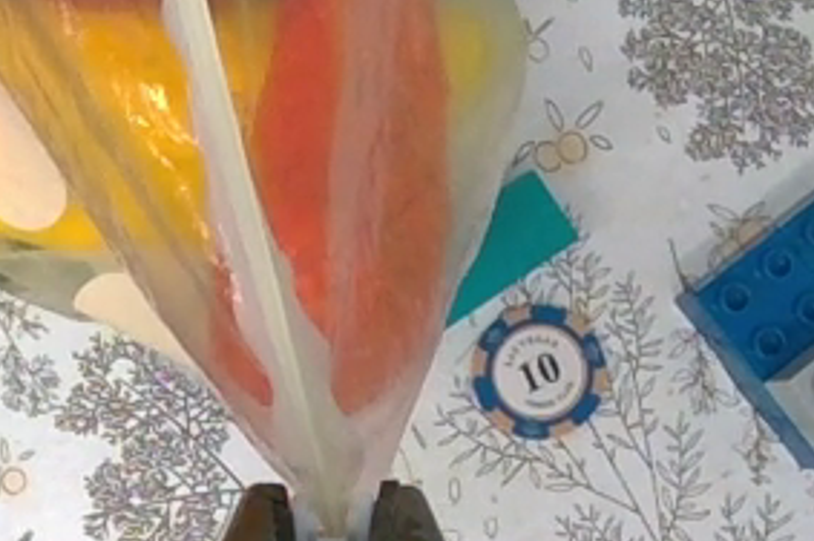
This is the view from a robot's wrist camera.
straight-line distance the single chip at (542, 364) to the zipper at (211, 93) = 23.9 centimeters
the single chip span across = 3.9 centimeters
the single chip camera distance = 36.8 centimeters
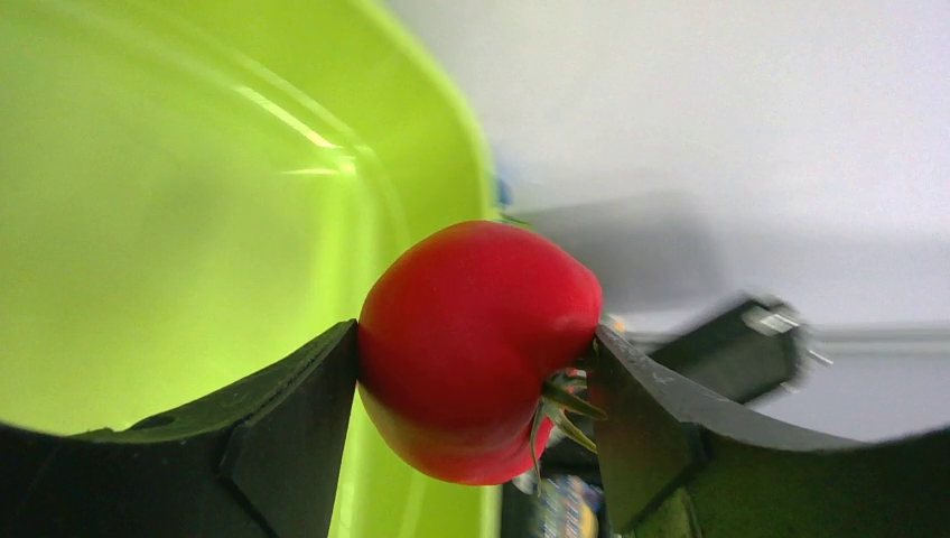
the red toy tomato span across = 5.4 centimeters
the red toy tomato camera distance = 11.9 centimeters
